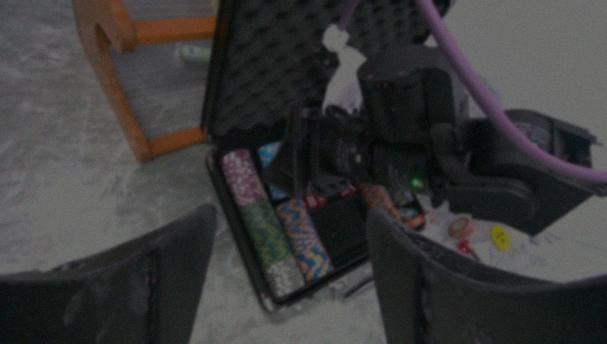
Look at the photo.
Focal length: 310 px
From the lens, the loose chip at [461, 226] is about 21 in away.
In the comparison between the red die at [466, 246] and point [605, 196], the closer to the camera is point [605, 196].
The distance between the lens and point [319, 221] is 17 in.
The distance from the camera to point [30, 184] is 12 in.
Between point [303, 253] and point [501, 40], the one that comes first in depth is point [303, 253].
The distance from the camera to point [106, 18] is 10 in.
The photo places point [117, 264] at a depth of 3 in.
